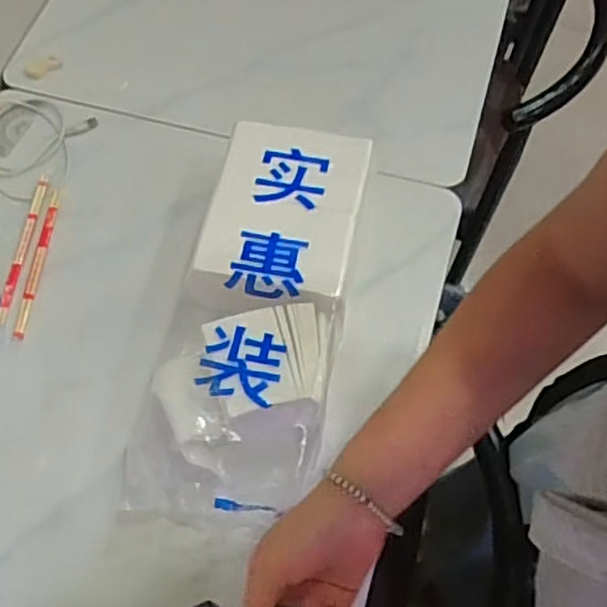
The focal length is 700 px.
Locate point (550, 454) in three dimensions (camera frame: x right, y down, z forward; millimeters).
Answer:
(187, 117, 545)

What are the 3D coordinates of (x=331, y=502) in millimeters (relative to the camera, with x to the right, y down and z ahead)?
(16, 127, 441)

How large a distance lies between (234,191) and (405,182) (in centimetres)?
21.9

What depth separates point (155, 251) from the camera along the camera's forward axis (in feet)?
2.561

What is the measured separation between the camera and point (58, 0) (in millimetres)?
897

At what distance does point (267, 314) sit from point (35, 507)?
28.1 centimetres

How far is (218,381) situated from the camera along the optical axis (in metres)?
0.601

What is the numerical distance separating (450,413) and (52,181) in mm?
560

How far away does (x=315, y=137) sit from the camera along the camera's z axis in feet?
2.388

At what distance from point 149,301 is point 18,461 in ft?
0.709

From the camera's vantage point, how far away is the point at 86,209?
2.570 ft

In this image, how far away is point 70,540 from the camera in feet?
2.017

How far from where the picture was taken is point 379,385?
0.716m

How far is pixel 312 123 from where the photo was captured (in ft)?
2.976

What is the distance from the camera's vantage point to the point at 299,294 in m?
0.645

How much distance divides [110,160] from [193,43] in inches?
9.97

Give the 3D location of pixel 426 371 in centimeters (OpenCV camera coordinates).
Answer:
(7.7, 4.4, 45.1)

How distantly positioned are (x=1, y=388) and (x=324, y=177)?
388mm
